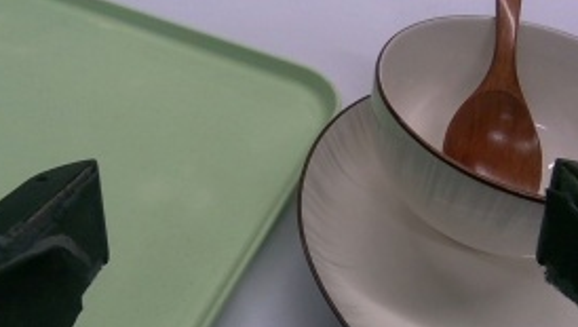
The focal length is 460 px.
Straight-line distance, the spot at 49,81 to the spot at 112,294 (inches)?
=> 6.0 inches
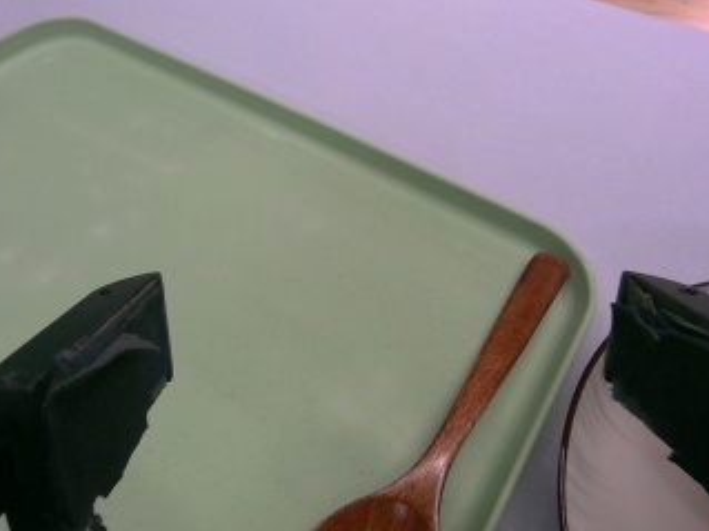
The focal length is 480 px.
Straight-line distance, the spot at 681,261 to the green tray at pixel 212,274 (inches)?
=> 8.2 inches
